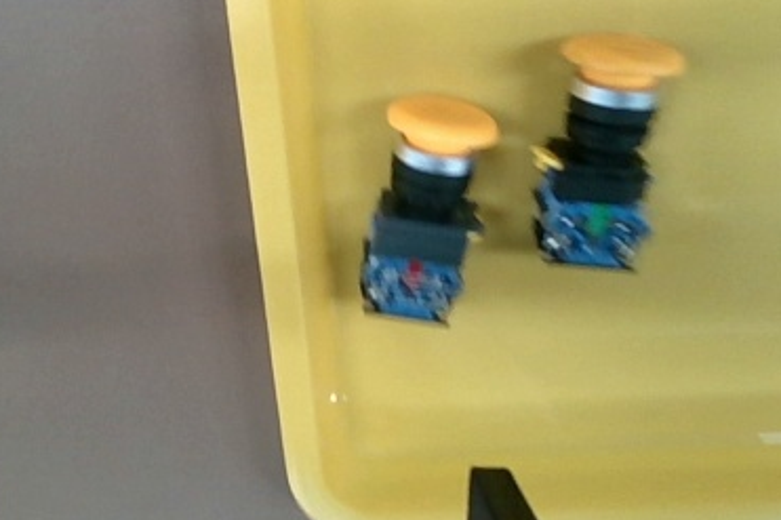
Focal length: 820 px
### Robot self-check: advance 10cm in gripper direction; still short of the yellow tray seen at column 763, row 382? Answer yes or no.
yes

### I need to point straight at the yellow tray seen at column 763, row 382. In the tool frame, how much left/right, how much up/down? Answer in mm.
206mm to the right / 39mm down

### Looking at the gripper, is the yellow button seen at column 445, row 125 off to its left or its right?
right

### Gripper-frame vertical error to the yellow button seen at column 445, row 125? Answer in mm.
68mm up

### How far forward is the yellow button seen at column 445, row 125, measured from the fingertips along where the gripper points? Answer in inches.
about 4.7in

